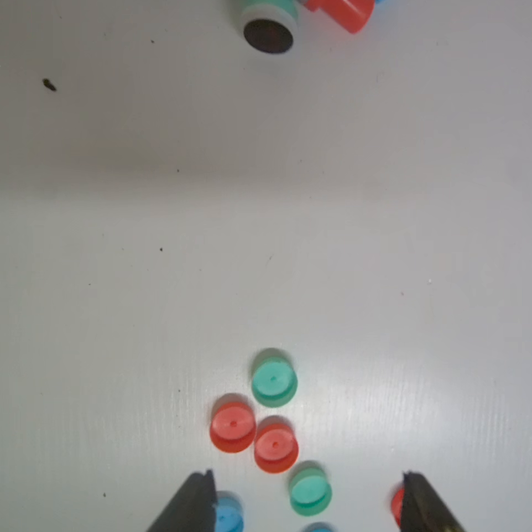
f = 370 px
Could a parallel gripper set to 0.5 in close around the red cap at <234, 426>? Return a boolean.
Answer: False
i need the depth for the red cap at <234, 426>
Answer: Around 21.4 cm.
